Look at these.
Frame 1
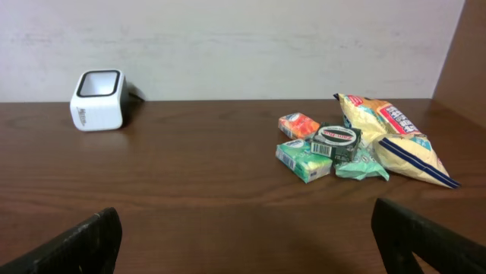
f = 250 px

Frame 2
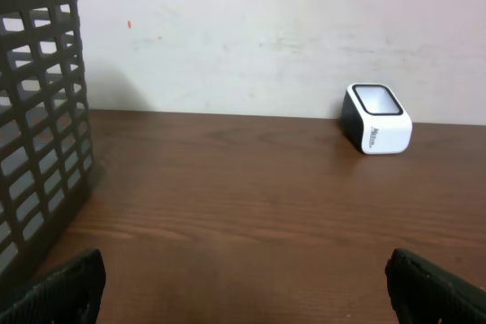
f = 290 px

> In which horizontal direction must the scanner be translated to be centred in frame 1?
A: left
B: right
B
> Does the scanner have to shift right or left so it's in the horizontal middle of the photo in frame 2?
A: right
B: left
B
